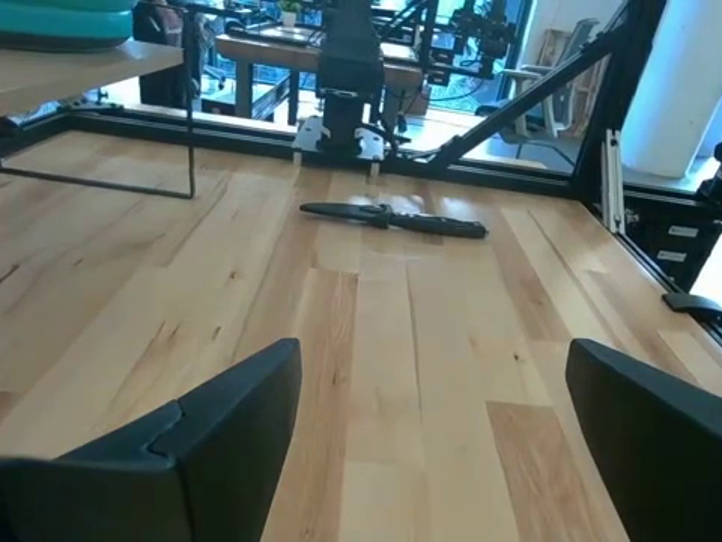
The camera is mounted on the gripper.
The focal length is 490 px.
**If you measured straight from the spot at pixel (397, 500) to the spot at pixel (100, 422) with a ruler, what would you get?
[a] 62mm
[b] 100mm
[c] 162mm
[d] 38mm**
c

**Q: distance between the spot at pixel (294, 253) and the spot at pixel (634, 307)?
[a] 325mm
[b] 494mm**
a

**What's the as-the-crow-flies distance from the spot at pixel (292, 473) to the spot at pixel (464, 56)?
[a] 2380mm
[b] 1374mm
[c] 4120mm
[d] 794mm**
a

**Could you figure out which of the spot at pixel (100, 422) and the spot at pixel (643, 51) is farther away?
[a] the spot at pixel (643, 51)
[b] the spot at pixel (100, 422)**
a

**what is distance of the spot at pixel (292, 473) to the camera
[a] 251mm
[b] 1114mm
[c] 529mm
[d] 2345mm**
a

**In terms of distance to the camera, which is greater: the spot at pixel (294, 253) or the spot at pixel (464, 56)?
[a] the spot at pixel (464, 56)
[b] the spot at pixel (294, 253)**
a

